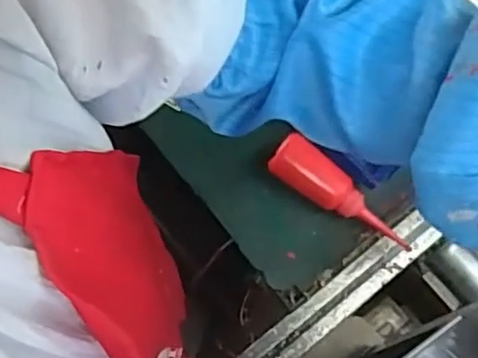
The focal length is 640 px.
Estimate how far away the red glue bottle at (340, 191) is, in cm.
66.6
